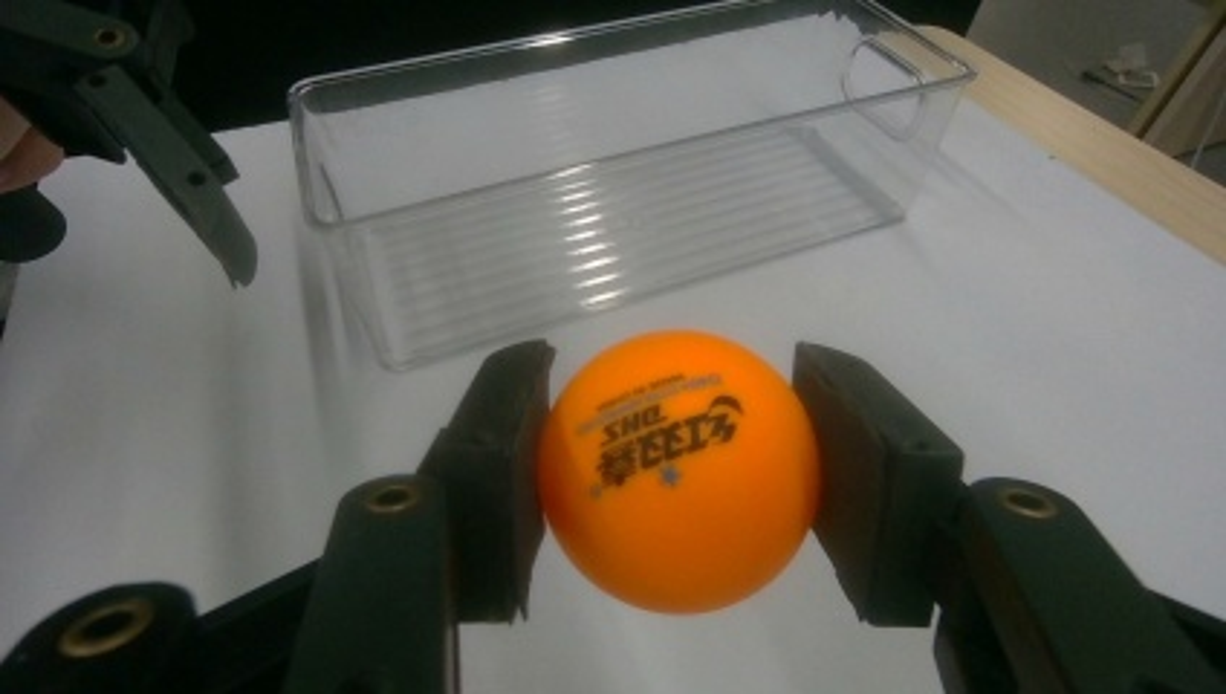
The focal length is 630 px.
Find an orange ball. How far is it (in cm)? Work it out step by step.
Position in the image: (678, 475)
Edge pixels: (678, 333), (678, 611)
Apparent span = 611 - 333 = 278 px
Actual span ≈ 3.1 cm
Distance from the camera = focal length × actual span / apparent span = 630 × 3.1 / 278 = 7.0 cm
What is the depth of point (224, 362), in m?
0.247
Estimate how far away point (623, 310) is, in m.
0.265
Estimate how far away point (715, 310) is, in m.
0.265
